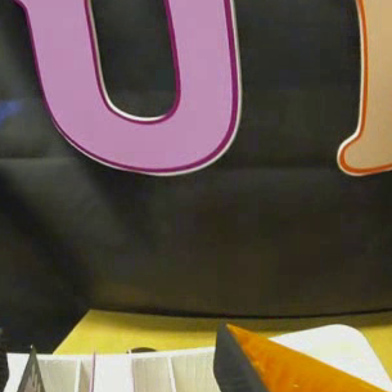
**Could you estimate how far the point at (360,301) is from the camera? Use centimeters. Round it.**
It's 61cm away.

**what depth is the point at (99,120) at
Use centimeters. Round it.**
Estimated at 50cm.

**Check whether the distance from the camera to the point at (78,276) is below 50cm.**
no

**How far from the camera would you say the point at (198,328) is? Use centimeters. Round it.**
Roughly 71cm.

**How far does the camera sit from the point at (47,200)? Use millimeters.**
Somewhere near 577mm.

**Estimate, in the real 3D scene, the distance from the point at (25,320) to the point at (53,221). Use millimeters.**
About 237mm apart.

